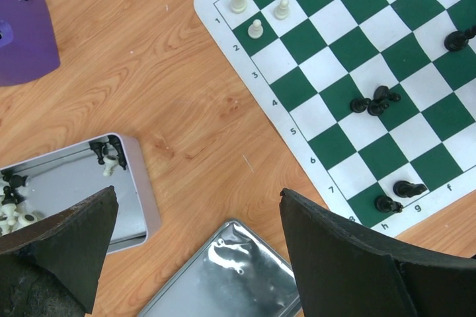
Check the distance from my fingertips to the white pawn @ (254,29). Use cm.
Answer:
22.8 centimetres
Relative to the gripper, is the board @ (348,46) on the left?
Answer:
no
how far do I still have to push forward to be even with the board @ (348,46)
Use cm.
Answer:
20.3 centimetres
